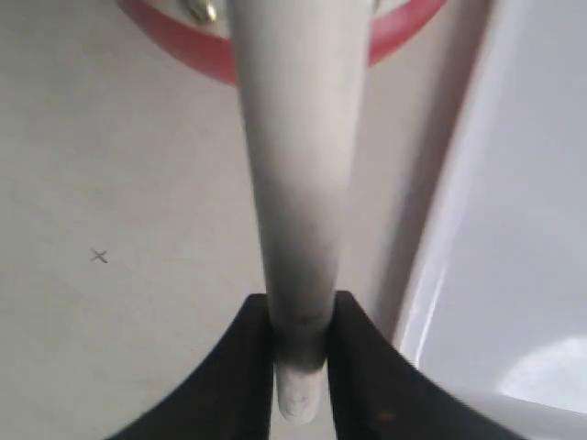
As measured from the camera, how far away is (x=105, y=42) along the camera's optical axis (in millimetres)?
211

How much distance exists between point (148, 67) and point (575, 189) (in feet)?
0.716

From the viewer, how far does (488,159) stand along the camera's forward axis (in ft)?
0.739

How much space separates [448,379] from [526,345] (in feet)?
0.150

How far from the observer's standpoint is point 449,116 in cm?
22.1

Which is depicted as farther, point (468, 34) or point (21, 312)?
point (21, 312)

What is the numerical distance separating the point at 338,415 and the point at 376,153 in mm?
148

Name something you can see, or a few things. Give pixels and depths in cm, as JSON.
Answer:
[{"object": "stick", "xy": [298, 137], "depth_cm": 6.0}, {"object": "drum", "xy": [184, 47], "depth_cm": 14.2}]

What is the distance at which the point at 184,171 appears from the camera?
22.7 cm

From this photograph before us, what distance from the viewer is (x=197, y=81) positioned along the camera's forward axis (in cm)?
21.5

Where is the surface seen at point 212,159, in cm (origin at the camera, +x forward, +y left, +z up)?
(22.6, 4.0, 2.1)

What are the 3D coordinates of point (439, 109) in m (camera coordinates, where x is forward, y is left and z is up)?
(0.220, -0.072, 0.045)

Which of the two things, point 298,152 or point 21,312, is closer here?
point 298,152

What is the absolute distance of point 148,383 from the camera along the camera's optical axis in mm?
252

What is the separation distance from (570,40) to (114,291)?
25.5cm

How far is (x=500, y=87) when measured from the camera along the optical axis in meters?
0.216

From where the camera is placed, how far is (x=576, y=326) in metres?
0.247

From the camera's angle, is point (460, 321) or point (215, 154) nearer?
point (215, 154)
